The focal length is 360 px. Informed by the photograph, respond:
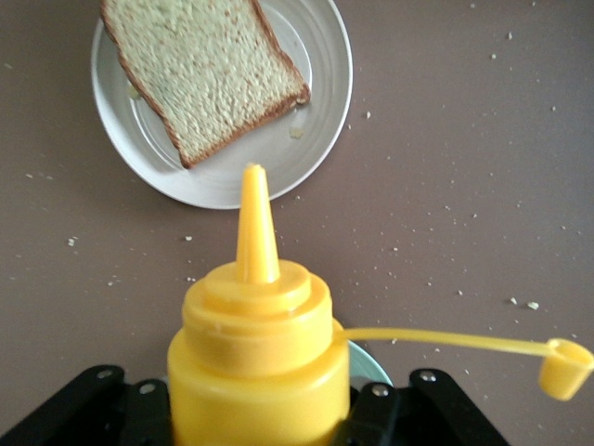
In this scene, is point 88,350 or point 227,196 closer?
point 227,196

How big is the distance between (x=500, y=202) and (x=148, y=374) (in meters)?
0.350

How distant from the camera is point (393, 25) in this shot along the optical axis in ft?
0.934

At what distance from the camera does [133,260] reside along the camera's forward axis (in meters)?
0.321

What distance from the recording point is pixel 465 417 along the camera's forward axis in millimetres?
90

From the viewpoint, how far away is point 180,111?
273mm

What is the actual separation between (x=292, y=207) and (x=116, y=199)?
0.510 feet

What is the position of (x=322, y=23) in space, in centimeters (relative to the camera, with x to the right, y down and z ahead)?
(1.7, -15.0, 26.7)

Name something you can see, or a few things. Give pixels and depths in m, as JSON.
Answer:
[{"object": "yellow mustard bottle", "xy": [256, 348], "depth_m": 0.083}]

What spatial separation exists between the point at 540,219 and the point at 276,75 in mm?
247

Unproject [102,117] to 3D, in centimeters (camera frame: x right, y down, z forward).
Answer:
(-15.2, -8.3, 27.5)

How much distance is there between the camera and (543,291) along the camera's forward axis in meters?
0.307

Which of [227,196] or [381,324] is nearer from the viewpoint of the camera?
[227,196]

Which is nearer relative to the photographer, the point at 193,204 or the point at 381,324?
the point at 193,204

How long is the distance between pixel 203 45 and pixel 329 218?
0.540ft

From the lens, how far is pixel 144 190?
0.311 m

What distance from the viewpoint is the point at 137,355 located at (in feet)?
1.092

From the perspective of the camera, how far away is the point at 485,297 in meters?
0.310
